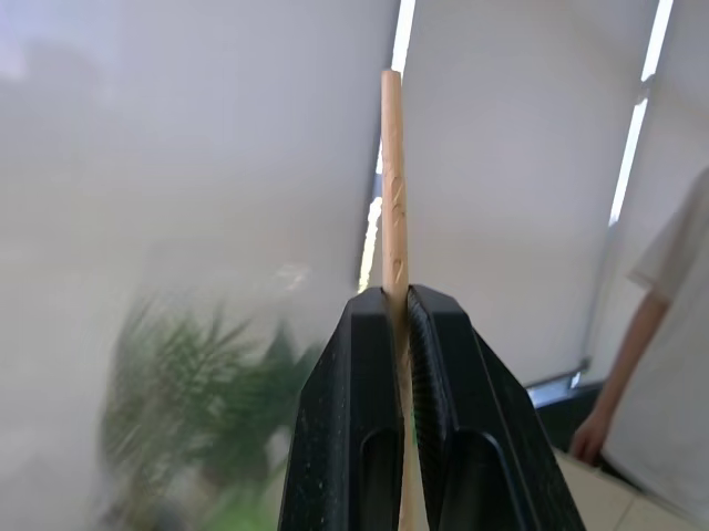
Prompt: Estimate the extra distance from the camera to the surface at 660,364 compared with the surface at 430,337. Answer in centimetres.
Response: 77.3 centimeters.

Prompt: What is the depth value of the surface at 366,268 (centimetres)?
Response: 93.8 centimeters.

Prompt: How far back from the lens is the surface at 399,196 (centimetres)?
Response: 10.5 centimeters.

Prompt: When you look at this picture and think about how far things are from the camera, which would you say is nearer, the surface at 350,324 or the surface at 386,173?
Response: The surface at 350,324.

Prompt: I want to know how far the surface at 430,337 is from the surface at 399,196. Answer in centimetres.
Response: 4.3 centimeters.

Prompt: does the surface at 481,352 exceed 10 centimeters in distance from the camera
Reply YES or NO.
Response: NO.

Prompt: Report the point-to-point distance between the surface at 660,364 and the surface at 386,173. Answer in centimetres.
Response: 97.1 centimeters.

